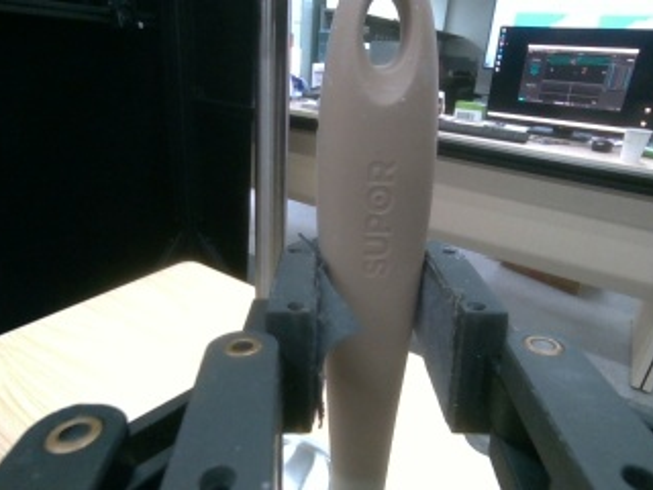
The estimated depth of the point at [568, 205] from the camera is 1.47 m.
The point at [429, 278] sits 0.09 m from the camera.
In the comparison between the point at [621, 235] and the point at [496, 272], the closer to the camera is the point at [621, 235].
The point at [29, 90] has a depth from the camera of 1.12 m.
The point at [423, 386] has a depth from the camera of 0.51 m.
